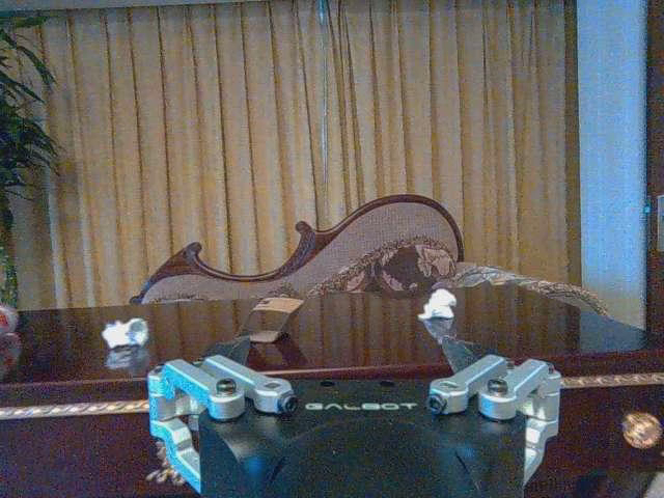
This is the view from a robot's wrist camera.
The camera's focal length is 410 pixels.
Prompt: Find out if the white paper ball near <126, 332> is farther than 0.91 m from the camera
True or false?
Response: False

Prompt: Checking: how far is the point at <500, 110> from my camera right now in meters? Number only.
Response: 2.6

Prompt: Could you estimate how far the point at <204, 23> is from the camera in meters? Number only.
Response: 2.5

